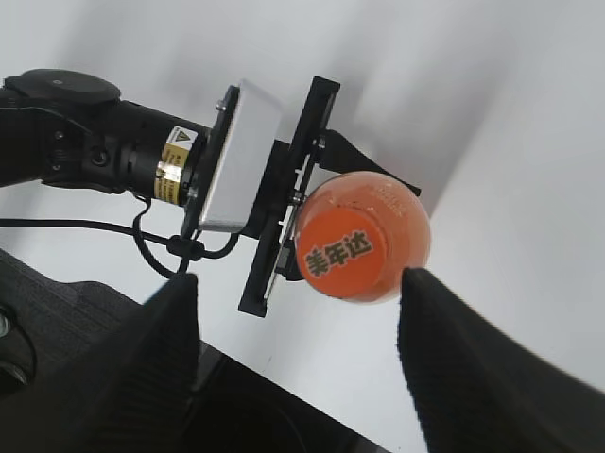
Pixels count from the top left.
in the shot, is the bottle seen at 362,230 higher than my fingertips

yes

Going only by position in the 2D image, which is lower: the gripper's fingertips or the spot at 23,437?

the spot at 23,437

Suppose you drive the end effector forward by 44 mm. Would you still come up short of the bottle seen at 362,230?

no

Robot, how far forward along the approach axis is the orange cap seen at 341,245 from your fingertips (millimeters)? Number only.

33

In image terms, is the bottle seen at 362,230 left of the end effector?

no

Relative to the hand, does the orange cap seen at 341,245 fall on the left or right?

right

